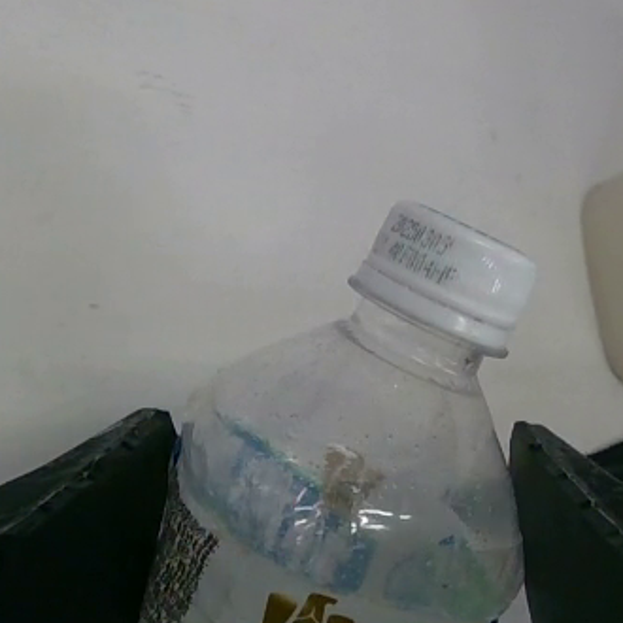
the white cap @ [437, 270] span across (cm) = 2
camera range to the bottle @ [336, 572] (cm) = 12
the white cap @ [437, 270] distance from lens (cm) = 14
the white cap @ [437, 270] estimated length (cm) = 3
